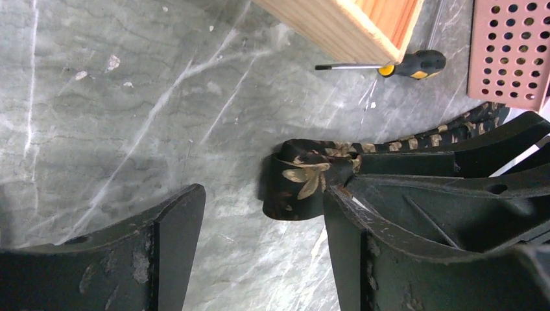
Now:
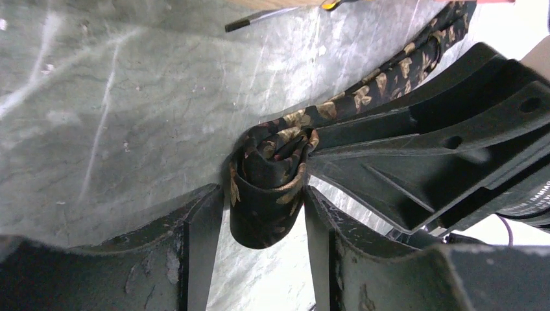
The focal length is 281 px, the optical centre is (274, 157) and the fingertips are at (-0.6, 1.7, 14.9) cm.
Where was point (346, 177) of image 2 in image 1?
[385, 206]
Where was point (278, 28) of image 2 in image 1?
[347, 78]
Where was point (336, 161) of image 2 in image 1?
[380, 186]
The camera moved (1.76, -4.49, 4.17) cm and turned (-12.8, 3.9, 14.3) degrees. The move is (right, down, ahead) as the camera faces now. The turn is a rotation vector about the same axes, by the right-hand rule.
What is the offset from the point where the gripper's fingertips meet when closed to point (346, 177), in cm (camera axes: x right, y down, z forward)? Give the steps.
In image 1: (385, 206)
Lens distortion: small
With the camera's turn undone = (385, 206) rotated by (12.8, -3.9, -14.3) degrees = (364, 117)
Parallax in y = 117 − 177 = -60 px
Pixels from centre = 117 − 157 = -40 px
Depth = (focal length × move down − pixels from centre × move ahead) / parallax = (281 × (-4.49) − (-40) × 4.17) / (-60) = (-1261.69 − (-166.8)) / (-60) = -1094.89 / (-60) = 18.2 cm
Right of the camera = (x − centre x) × depth / focal length = (346 − 274) × 18.2 / 281 = 4.7 cm
Down from the camera = (y − centre y) × depth / focal length = (177 − 157) × 18.2 / 281 = 1.3 cm
Offset = (right, down, depth) − fingertips = (4.7, 1.3, 18.2) − (-0.6, 1.7, 14.9) = (5.3, -0.4, 3.3) cm
Would closing now pinch that exact spot? no
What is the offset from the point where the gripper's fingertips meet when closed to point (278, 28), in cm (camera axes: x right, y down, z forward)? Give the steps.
In image 1: (347, 78)
Lens distortion: small
With the camera's turn undone = (347, 78) rotated by (12.8, -3.9, -14.3) degrees = (302, -9)
Parallax in y = -9 − 28 = -37 px
Pixels from centre = -9 − 157 = -166 px
Depth = (focal length × move down − pixels from centre × move ahead) / parallax = (281 × (-4.49) − (-166) × 4.17) / (-37) = (-1261.69 − (-692.22)) / (-37) = -569.47 / (-37) = 15.4 cm
Right of the camera = (x − centre x) × depth / focal length = (278 − 274) × 15.4 / 281 = 0.2 cm
Down from the camera = (y − centre y) × depth / focal length = (28 − 157) × 15.4 / 281 = -7.1 cm
Offset = (right, down, depth) − fingertips = (0.2, -7.1, 15.4) − (-0.6, 1.7, 14.9) = (0.8, -8.8, 0.5) cm
Would closing now pinch that exact spot? no
